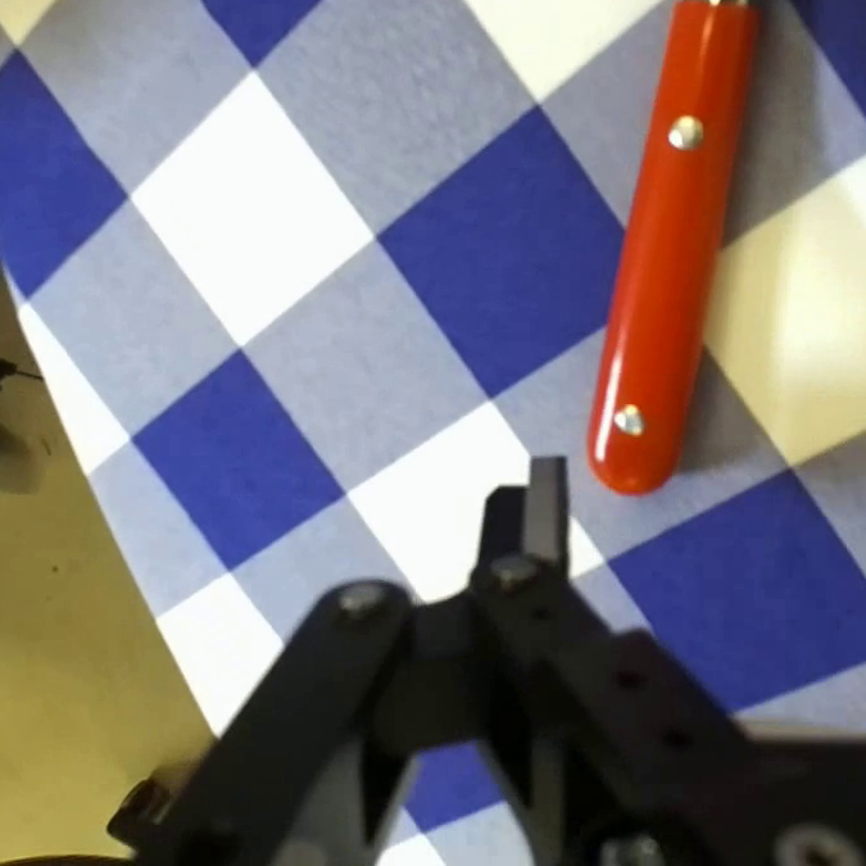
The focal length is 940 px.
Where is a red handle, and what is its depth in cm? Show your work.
Pixel: (669, 237)
Edge pixels: (625, 493), (716, 5)
Apparent size = sqrt((716 - 625)^2 + (493 - 5)^2) = 496 px
Physical size ≈ 8.5 cm
Depth = focal length * physical size / apparent size = 940 * 8.5 / 496 = 16.1 cm
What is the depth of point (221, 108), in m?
0.195
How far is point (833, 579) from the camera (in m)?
0.183
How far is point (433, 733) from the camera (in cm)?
11.7
